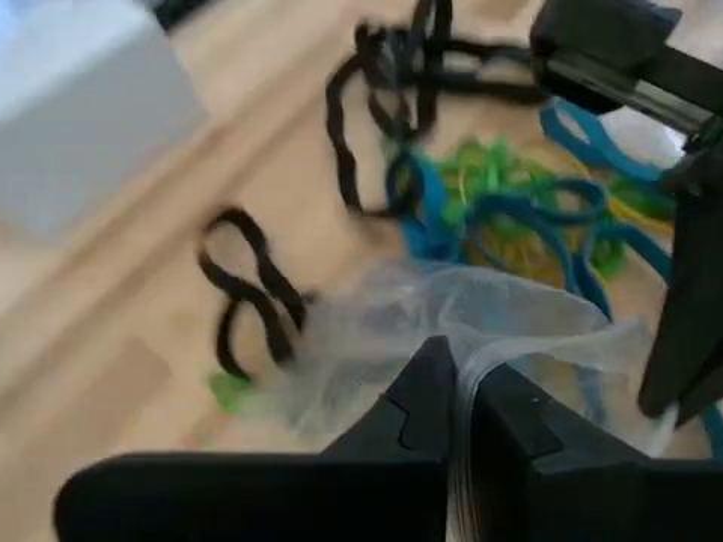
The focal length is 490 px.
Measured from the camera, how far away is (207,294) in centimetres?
30.8

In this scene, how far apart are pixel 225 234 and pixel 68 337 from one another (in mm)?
115

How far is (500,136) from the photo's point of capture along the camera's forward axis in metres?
0.326

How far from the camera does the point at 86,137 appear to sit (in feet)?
1.088

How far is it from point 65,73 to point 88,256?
119 millimetres

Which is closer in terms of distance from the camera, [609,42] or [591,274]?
[609,42]

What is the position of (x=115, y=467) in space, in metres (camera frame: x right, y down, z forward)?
(-0.018, 0.014, 0.036)

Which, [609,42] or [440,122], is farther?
[440,122]

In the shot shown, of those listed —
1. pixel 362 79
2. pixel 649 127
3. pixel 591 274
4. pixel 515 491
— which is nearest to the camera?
pixel 515 491

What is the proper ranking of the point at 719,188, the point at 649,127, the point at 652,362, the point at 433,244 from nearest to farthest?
the point at 719,188 → the point at 652,362 → the point at 433,244 → the point at 649,127

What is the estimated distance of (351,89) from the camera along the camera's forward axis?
38.0cm

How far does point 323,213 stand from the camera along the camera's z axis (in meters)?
0.324

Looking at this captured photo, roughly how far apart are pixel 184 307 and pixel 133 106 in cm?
15.2

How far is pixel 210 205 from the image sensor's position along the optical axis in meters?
0.349

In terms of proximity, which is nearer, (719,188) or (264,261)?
(719,188)

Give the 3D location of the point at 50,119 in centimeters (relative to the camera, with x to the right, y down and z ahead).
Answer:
(-19.1, -9.3, 30.9)

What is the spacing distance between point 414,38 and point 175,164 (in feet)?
0.674

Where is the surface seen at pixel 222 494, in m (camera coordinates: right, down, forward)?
(-0.010, 0.016, 0.036)

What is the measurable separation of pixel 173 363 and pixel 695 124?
10.73 inches

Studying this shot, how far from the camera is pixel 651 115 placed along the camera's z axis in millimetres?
141

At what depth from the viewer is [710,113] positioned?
0.136m

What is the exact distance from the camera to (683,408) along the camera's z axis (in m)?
0.150

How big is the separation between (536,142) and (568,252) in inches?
3.90
